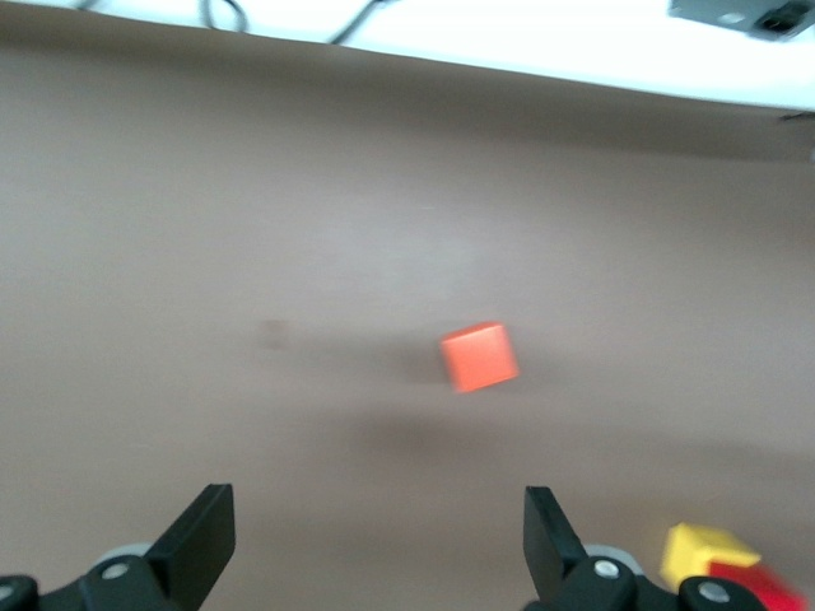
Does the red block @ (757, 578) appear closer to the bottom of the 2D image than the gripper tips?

yes

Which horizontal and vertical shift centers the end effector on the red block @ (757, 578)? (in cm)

right by 30.7cm, down by 19.0cm

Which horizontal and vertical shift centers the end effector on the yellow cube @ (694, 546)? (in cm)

right by 26.3cm, down by 17.2cm

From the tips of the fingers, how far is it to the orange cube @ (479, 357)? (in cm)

27.4cm

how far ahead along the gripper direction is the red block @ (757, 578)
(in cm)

24.2cm

